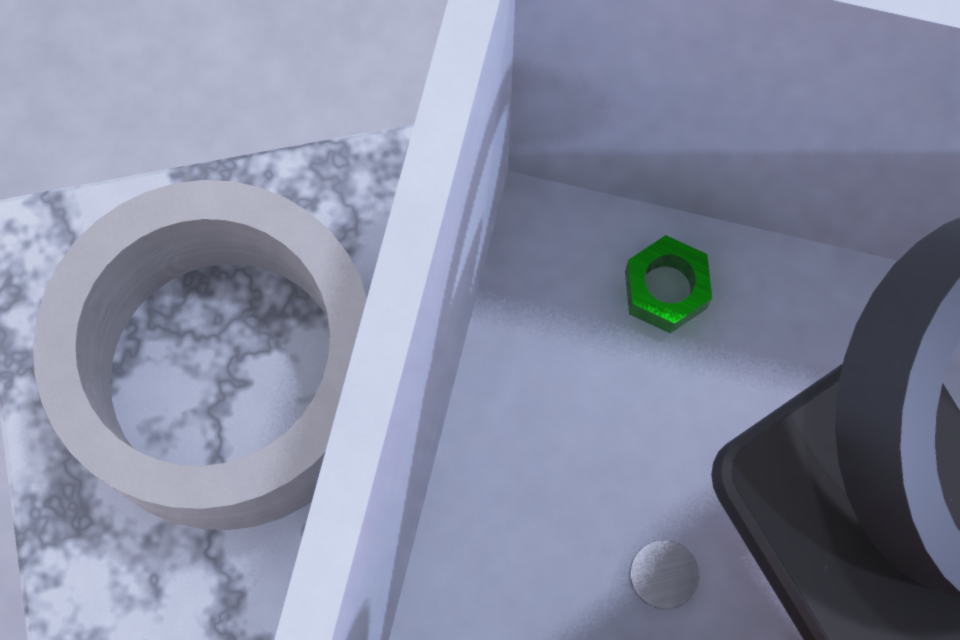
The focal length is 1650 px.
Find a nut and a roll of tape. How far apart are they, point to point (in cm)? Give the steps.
Nut: at (675, 259), depth ≈ 53.5 cm
Roll of tape: at (140, 267), depth ≈ 52.0 cm
Offset across the image ≈ 17.1 cm
Depth offset = 53.5 - 52.0 = 1.5 cm
Straight-line distance = √(offset across the image² + depth offset²) = √(17.1² + 1.5²) = 17.2 cm
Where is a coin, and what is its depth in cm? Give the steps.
Location: (664, 574)
Edges: (664, 540), (664, 609)
Span in pixels = 609 - 540 = 69 px
True span ≈ 2.1 cm
Depth = focal length × true span / span in pixels = 1650 × 2.1 / 69 = 50.2 cm
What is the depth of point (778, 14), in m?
0.400
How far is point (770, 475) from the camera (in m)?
0.384
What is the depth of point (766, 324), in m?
0.539
